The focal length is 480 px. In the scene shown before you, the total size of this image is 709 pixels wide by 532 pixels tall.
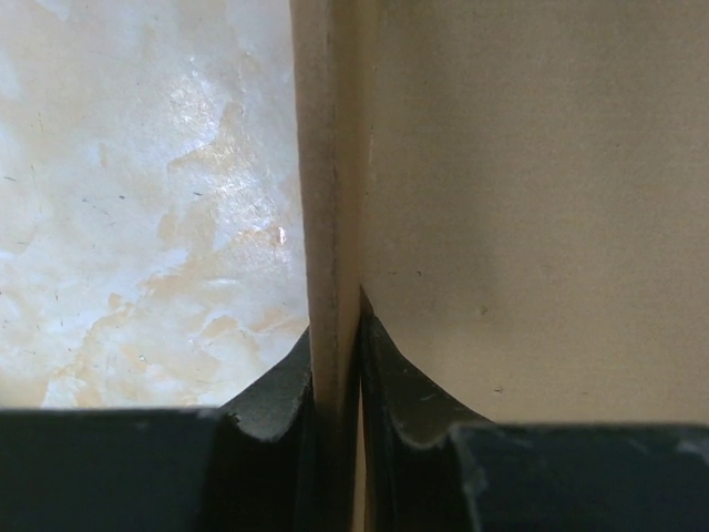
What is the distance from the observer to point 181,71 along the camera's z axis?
116 mm

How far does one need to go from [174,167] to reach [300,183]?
1.48 inches

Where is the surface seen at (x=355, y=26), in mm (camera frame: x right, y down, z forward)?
(0, -53, 104)

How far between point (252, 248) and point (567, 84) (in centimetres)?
9.3

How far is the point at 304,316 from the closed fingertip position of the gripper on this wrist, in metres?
0.016

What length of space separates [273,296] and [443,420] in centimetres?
8.8

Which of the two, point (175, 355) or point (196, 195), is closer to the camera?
point (196, 195)

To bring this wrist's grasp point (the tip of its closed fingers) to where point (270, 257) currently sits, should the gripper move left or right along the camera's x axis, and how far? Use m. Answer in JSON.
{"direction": "left", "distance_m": 0.023}

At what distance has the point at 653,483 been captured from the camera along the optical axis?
0.031m

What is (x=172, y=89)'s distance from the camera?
118mm

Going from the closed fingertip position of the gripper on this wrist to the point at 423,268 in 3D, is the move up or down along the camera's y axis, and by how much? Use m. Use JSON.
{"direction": "up", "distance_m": 0.019}

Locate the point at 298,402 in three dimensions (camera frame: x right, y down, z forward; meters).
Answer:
(-0.010, 0.023, 0.081)

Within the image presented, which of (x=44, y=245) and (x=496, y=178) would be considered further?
(x=44, y=245)

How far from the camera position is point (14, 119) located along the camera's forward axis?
0.126m

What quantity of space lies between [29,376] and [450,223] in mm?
171

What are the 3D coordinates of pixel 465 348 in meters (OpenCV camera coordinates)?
(0.035, 0.026, 0.153)

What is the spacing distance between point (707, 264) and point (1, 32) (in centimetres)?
19.2

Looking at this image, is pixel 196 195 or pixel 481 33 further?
pixel 196 195

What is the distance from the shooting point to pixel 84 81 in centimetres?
11.9

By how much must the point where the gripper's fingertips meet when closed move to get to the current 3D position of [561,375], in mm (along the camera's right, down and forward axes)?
(70, 16, 7)

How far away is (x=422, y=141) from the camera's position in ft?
0.390

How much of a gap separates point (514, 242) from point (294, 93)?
2.77 inches

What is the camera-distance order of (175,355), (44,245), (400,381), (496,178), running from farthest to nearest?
(175,355), (44,245), (496,178), (400,381)

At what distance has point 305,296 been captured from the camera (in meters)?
0.150

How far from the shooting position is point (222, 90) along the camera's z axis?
0.118 metres

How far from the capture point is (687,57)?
0.342 ft

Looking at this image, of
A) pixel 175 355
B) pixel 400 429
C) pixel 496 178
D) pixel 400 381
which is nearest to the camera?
pixel 400 429
